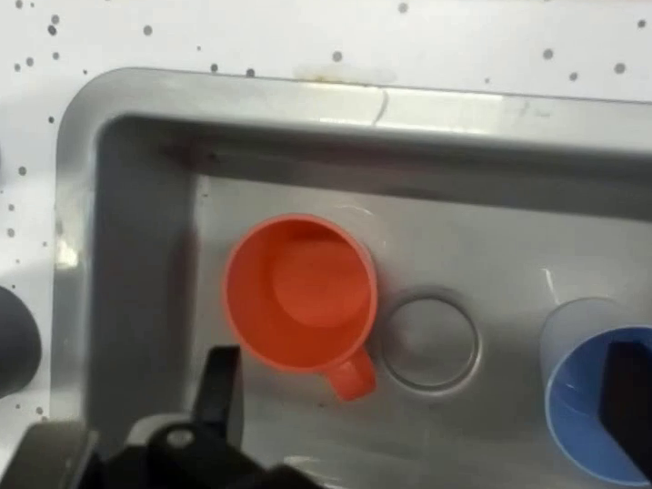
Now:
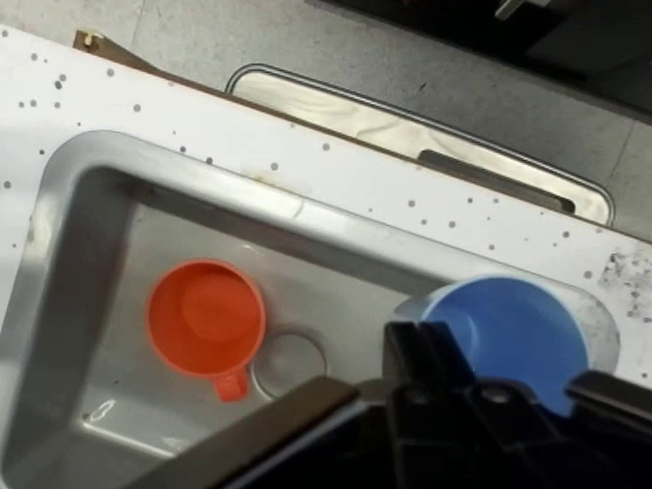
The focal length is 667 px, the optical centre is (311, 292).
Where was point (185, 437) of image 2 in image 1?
[312, 453]
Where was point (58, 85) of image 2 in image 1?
[52, 30]
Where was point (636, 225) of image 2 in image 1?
out of view
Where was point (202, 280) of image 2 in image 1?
[290, 250]
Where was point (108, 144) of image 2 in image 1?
[124, 86]
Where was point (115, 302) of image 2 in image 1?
[198, 302]
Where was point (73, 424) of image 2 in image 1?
hidden
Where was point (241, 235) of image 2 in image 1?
[329, 186]
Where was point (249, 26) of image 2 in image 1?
hidden
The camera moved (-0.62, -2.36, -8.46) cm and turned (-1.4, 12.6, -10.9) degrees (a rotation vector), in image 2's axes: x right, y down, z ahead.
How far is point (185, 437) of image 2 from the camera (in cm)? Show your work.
Match in image 1: (312, 453)
Lens distortion: small
With the camera's turn undone = (312, 453) rotated by (1.4, -12.6, 10.9) degrees = (134, 423)
Shift in x = 134 - 185 = -51 px
Pixels from centre = 134 - 311 = -177 px
Depth = (focal length * move right - pixels from centre * move ahead) / shift = (667 * (-0.62) - (-177) * (-8.46)) / (-51) = (-413.54 - 1497.42) / (-51) = -1910.96 / (-51) = 37.5 cm
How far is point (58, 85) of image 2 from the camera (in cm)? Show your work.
Match in image 1: (52, 30)
Lens distortion: small
With the camera's turn undone = (52, 30) rotated by (1.4, -12.6, 10.9) degrees = (-73, -85)
Shift in y = -85 - 85 = -170 px
Pixels from centre = -85 - 292 = -377 px
Depth = (focal length * move down - pixels from centre * move ahead) / shift = (667 * (-2.36) - (-377) * (-8.46)) / (-170) = (-1574.12 - 3189.42) / (-170) = -4763.54 / (-170) = 28.0 cm
